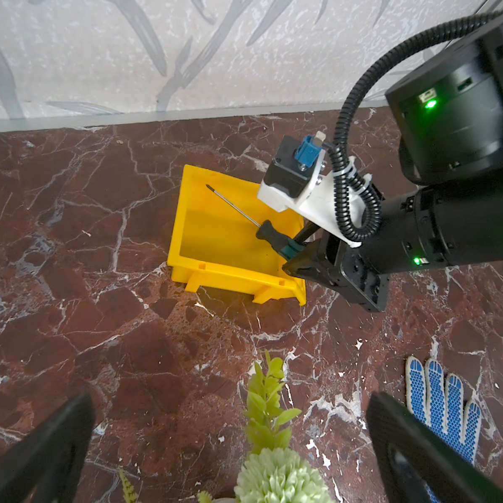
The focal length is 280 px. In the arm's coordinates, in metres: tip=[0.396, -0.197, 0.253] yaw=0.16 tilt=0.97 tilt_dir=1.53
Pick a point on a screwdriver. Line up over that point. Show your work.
Screwdriver: pixel (286, 247)
Where the gripper would land: (168, 404)
Gap right in the image ≈ 0.110 m
Gap up in the image ≈ 0.148 m
Image right, in the arm's axes = (cos(yaw), sin(yaw)) = (cos(0.16), sin(0.16)) = (0.987, 0.159)
Image up, in the arm's axes = (-sin(yaw), cos(yaw)) = (-0.159, 0.987)
Move = gap right × image right + gap up × image up = 0.110 × (0.987, 0.159) + 0.148 × (-0.159, 0.987) = (0.085, 0.164) m
Target = tip + move = (0.396, -0.197) + (0.085, 0.164) = (0.481, -0.033) m
Length of the move = √(0.085² + 0.164²) = 0.185 m
Already lined up (within 0.02 m)? 0.185 ≥ 0.02, so no
